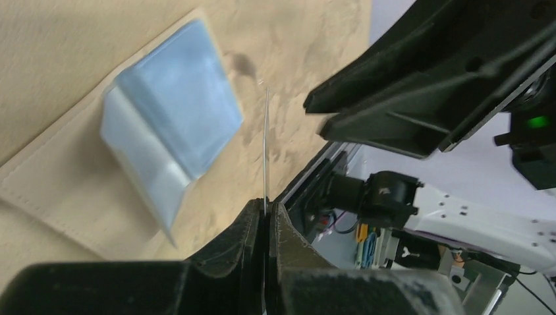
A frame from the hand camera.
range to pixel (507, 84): 0.149 m
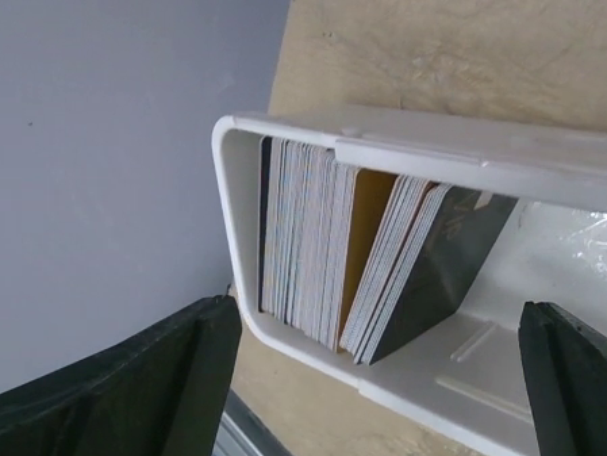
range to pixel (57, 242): 0.341 m
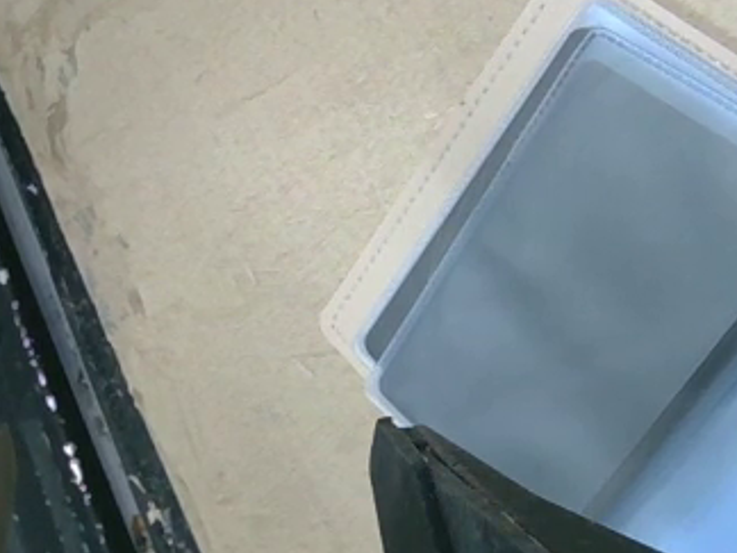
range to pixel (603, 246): 0.206 m
